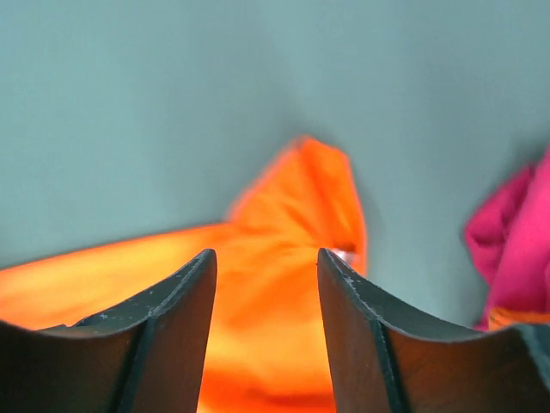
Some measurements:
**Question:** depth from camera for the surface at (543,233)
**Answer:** around 0.219 metres

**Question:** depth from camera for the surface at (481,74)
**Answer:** around 0.251 metres

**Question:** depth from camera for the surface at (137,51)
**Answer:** around 0.322 metres

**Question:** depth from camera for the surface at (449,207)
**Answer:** around 0.265 metres

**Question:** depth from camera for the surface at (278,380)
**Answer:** around 0.287 metres

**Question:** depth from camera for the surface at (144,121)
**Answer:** around 0.326 metres

